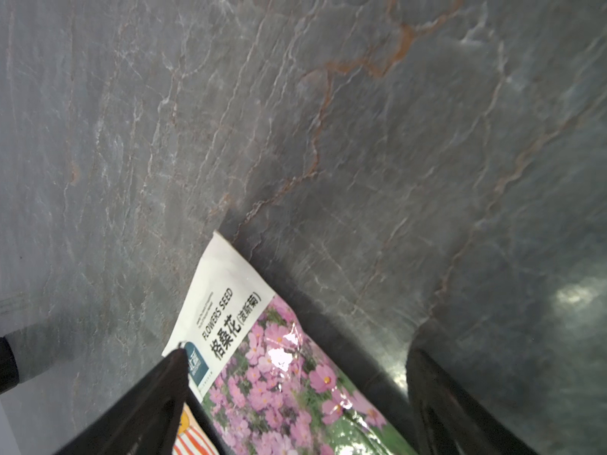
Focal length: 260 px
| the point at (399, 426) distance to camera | 107 mm. |
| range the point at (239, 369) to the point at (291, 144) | 108 mm. |
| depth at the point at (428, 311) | 93 mm. |
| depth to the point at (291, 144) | 107 mm. |
